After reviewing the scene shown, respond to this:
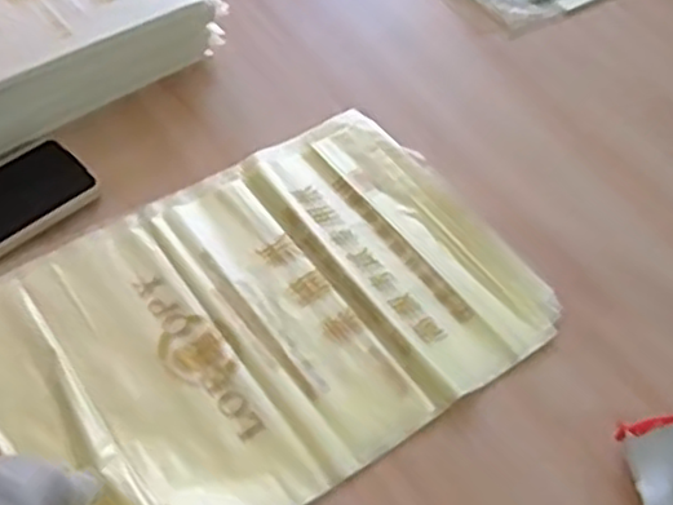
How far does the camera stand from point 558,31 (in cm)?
93.2

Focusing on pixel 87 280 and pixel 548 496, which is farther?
pixel 87 280

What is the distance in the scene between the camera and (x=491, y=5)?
953mm

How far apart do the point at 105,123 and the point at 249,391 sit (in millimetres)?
321

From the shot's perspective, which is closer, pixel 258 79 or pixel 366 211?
pixel 366 211

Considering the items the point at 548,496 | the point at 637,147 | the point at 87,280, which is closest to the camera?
the point at 548,496

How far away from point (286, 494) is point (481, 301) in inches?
9.10

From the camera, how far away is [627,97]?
0.883 meters

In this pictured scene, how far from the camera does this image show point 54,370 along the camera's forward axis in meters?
0.644

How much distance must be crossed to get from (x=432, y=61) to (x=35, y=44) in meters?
0.407

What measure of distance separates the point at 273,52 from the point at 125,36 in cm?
17.6

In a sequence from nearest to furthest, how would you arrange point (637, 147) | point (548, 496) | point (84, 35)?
point (548, 496) → point (84, 35) → point (637, 147)

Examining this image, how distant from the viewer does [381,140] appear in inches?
31.73

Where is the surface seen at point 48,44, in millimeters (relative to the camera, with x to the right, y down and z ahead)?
(-255, -185, 747)

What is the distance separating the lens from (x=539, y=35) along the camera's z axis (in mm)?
932

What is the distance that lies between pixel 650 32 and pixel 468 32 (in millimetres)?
208

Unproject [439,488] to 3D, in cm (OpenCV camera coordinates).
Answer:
(7.7, 17.3, 61.2)

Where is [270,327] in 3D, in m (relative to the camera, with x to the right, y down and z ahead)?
(-0.052, 0.060, 0.678)

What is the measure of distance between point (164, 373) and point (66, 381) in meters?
0.072

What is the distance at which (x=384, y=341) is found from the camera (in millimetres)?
674

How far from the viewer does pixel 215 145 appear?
810 mm

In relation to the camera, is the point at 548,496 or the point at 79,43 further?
the point at 79,43

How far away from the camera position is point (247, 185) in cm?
76.4
